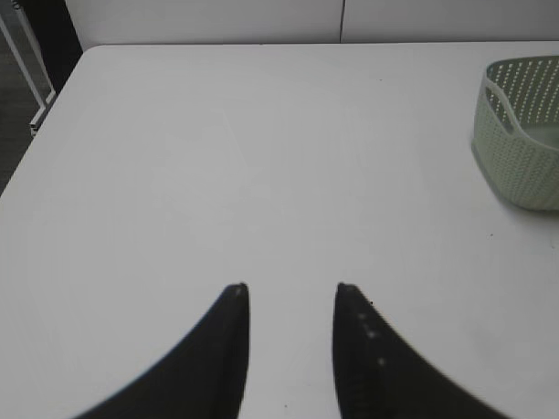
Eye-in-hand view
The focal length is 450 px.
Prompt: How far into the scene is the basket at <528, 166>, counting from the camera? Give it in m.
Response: 0.393m

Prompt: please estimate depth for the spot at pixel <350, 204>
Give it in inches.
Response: 17.8in

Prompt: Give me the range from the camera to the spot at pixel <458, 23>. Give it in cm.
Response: 64.5cm

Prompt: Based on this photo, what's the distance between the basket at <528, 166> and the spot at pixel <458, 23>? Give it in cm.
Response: 34.4cm

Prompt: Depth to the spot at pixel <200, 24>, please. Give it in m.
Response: 0.648m

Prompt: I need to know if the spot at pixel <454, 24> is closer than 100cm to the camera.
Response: yep

